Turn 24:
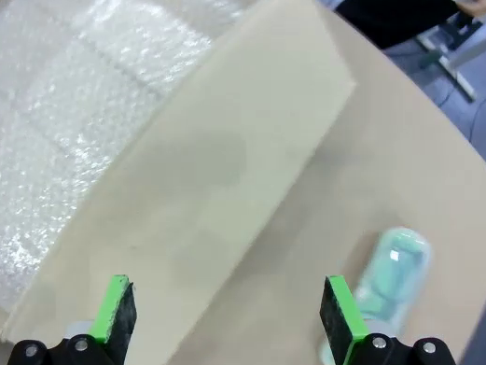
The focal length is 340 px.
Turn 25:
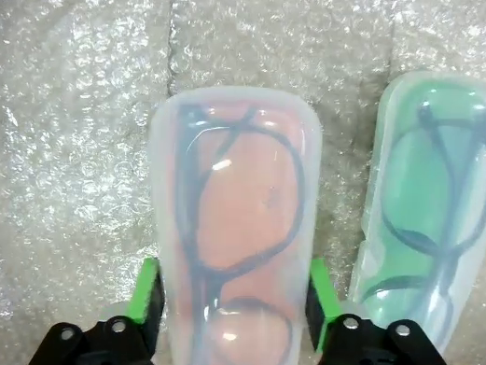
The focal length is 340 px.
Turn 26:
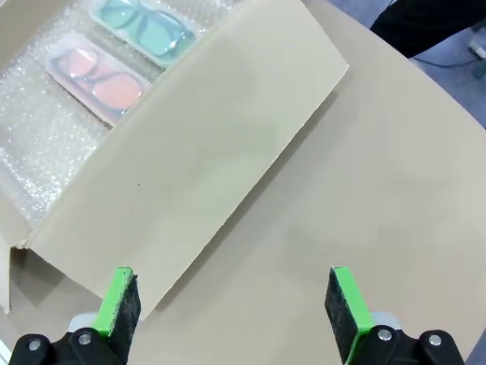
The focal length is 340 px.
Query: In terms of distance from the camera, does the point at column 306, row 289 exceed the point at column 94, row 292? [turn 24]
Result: yes
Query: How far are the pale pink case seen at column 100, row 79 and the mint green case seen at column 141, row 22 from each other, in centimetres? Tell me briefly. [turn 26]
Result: Somewhere around 8.3 cm.
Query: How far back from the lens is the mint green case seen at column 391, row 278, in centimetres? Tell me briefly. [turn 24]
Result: Estimated at 30.1 cm.
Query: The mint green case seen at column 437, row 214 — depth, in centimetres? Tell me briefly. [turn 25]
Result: Maybe 12.1 cm.
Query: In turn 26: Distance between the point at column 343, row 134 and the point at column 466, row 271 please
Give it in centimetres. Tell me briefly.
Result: approx 22.2 cm
